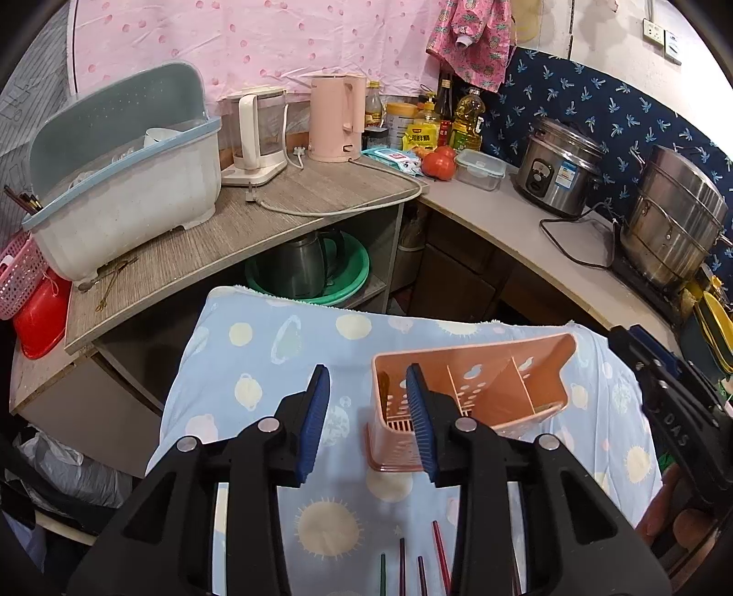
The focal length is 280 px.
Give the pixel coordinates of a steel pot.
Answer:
(673,220)

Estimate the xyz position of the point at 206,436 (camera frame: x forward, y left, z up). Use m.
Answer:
(0.258, 0.185, -0.160)

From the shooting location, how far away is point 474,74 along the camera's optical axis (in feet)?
2.539

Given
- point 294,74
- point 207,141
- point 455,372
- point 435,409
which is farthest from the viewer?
point 294,74

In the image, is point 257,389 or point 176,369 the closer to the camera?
point 257,389

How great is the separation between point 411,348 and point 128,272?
1.567 ft

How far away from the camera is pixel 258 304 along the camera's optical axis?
1.283ft

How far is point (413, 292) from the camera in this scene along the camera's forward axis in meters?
1.034

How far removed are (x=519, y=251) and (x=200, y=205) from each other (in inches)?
24.62

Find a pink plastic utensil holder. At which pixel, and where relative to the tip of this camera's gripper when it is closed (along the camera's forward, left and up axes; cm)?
(499,389), offset (10.9, -12.7, -5.3)

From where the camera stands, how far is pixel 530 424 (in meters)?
0.181

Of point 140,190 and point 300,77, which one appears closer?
point 140,190

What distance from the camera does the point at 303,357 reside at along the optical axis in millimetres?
346

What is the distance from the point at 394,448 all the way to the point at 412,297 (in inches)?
34.84

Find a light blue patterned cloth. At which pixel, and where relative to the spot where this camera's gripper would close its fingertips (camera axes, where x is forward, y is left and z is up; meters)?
(256, 366), offset (0.198, 0.138, -0.051)

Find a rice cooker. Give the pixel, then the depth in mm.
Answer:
[556, 167], 583 mm

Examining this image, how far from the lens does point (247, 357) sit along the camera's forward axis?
335 millimetres

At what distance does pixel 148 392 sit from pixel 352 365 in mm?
503

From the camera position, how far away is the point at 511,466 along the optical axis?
60 millimetres

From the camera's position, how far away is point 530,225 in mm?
608

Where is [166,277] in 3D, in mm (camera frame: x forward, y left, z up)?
(355, 310, 32)

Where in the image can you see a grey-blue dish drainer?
(123, 183)
